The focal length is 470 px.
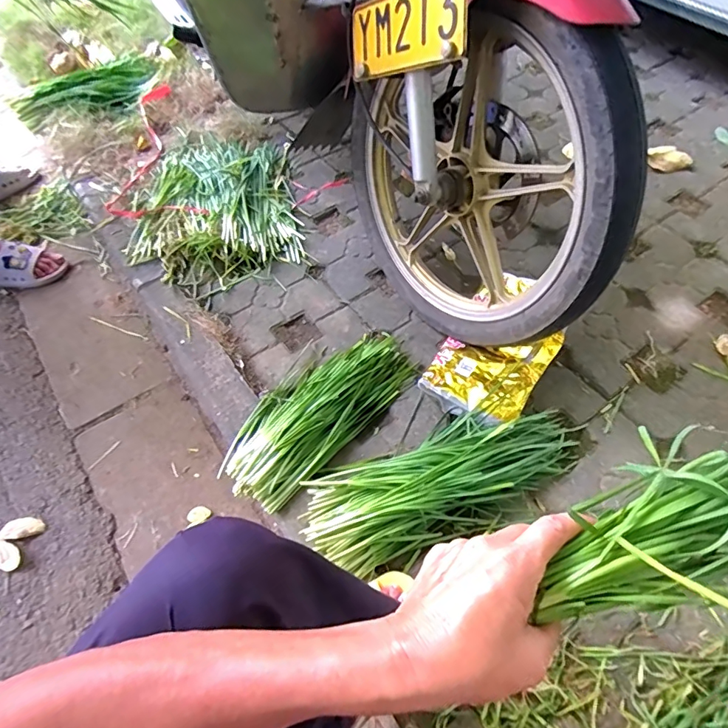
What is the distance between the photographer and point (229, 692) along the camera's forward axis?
23.3 cm

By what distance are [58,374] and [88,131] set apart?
74.0 cm

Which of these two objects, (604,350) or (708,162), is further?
(708,162)

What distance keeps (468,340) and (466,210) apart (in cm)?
23.4

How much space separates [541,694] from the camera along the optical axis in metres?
0.605

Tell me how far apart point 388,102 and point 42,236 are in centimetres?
98.6

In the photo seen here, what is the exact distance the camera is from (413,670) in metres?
0.228

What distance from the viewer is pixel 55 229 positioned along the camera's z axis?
4.069ft

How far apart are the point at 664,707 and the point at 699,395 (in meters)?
0.506

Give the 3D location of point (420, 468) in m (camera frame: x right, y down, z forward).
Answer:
(0.090, 0.167, 0.742)

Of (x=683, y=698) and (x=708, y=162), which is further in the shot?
(x=708, y=162)

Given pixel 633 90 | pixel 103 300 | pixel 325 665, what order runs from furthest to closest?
pixel 103 300
pixel 633 90
pixel 325 665

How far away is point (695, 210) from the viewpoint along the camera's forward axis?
1.115 meters

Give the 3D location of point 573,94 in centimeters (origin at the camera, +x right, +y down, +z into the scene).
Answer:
(24.7, -31.8, 55.0)

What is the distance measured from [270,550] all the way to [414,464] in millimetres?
450

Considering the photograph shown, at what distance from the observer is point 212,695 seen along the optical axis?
233 mm

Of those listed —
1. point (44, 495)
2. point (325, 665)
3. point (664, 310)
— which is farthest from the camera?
point (664, 310)

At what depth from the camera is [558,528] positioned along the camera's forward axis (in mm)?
261

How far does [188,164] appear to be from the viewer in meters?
1.218

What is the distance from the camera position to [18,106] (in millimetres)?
1297

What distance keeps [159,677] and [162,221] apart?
1036 millimetres

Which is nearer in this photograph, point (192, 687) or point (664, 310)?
point (192, 687)

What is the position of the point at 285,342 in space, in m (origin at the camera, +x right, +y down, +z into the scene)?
(-0.163, -0.045, 0.967)
